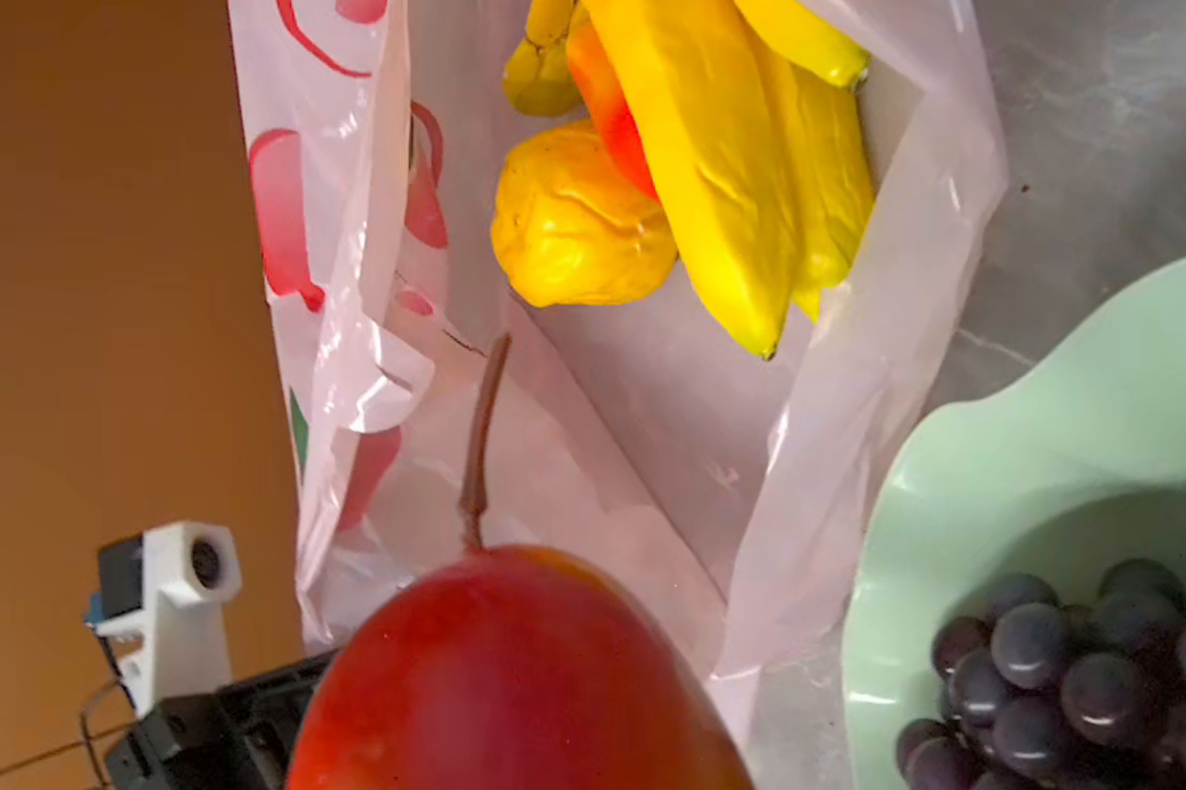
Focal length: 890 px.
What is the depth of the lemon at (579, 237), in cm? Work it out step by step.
Actual size ≈ 7.1 cm
Edges: (509, 155), (632, 300)
Size in the image = sqrt((632 - 509)^2 + (300 - 155)^2) = 190 px
Depth = focal length * actual size / size in the image = 890 * 7.1 / 190 = 33.3 cm
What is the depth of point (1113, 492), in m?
0.22
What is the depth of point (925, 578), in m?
0.24
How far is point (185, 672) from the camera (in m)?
0.36
